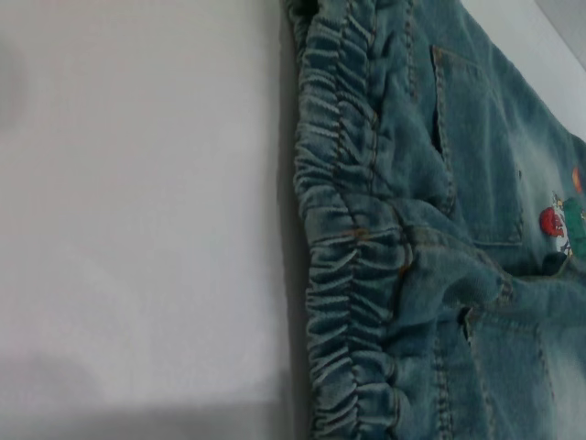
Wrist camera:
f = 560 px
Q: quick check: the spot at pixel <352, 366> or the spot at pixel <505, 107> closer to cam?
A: the spot at pixel <352, 366>
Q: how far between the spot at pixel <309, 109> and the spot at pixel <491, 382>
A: About 17.8 cm apart.
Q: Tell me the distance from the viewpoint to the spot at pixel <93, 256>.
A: That's 15.3 cm.
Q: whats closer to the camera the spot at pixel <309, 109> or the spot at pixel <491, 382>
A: That would be the spot at pixel <309, 109>.
